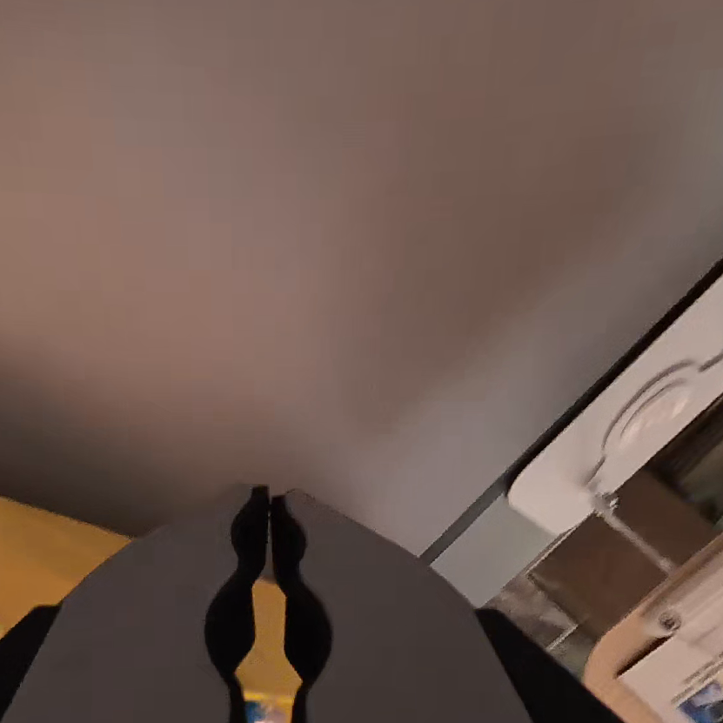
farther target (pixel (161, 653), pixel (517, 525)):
pixel (517, 525)
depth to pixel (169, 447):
29.1 centimeters
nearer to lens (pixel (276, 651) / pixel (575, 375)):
pixel (276, 651)
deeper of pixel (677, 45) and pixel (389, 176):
pixel (677, 45)
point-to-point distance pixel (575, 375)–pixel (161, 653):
41.6 centimeters
